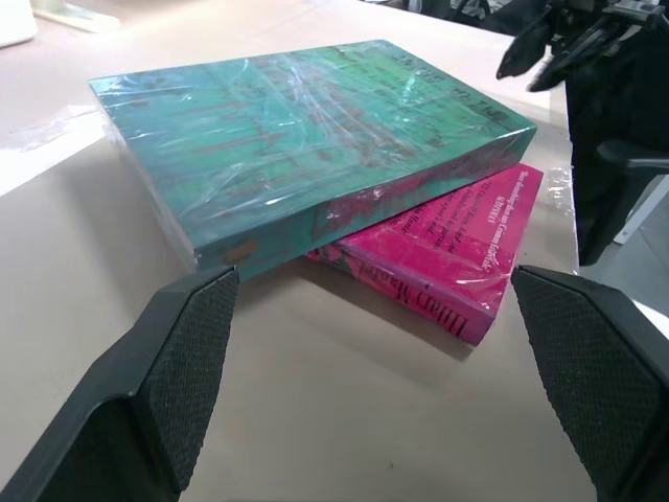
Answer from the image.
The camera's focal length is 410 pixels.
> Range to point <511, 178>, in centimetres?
28.4 cm
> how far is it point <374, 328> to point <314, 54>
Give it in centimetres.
23.0 cm
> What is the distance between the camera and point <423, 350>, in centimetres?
18.7 cm
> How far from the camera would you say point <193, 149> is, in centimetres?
20.7 cm
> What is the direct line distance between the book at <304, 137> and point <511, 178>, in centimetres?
15.0 cm
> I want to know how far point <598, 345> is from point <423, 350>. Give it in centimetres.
12.1 cm
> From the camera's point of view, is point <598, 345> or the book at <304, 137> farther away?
The book at <304, 137>
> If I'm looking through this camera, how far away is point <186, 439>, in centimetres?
6.9 cm
